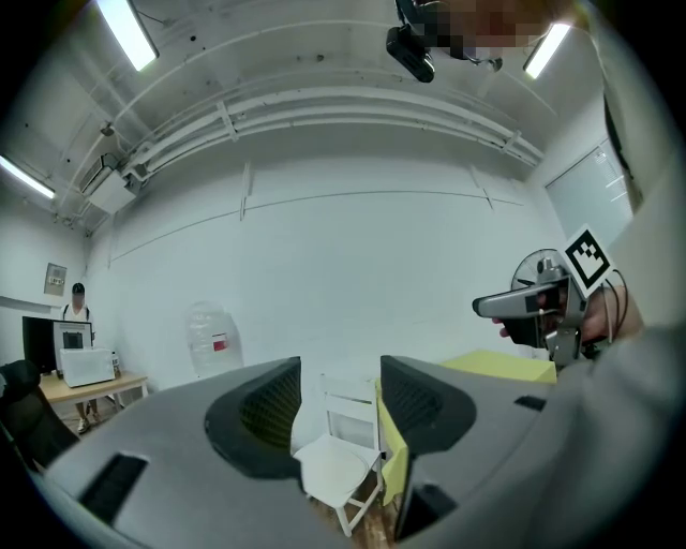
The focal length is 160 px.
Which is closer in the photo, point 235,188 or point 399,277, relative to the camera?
point 399,277

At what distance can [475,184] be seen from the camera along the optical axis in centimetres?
142.6

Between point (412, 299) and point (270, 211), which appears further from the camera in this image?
point (270, 211)

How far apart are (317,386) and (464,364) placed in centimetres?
101.7

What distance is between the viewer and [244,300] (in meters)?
1.085

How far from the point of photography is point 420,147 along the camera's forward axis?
1.512m

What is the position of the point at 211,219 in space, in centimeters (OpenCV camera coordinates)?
(-123.2, -52.6, 122.6)

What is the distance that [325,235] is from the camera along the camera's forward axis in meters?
1.208

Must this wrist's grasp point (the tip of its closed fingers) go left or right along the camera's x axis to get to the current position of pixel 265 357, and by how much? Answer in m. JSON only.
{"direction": "left", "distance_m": 0.556}

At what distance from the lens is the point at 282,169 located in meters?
1.365

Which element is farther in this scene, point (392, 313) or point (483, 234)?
point (483, 234)

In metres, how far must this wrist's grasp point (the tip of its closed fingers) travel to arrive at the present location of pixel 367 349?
1.044

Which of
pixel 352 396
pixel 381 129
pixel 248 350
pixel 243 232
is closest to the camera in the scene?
pixel 352 396

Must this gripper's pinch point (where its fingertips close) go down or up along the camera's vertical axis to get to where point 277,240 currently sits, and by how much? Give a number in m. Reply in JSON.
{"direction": "up", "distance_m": 0.322}

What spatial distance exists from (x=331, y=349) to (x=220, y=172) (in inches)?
83.61

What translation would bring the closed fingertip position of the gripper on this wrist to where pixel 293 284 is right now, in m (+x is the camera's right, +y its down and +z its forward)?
(-0.364, 0.014, 1.010)

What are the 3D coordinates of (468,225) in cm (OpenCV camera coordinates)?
(120.2, -47.5, 128.5)

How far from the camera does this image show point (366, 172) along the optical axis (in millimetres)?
1373

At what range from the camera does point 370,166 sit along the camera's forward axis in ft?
4.570

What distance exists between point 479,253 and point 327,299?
142.1 centimetres

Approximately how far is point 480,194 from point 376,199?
1.301 meters

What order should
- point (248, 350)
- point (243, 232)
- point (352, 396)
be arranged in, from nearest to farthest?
point (352, 396) < point (248, 350) < point (243, 232)

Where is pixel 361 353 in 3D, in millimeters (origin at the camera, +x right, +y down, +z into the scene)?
(126, 531, 1032)

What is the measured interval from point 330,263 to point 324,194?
622 mm

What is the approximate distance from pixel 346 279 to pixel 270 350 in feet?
2.417

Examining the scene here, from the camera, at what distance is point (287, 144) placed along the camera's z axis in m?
1.461

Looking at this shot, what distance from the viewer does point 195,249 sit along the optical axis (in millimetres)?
1160
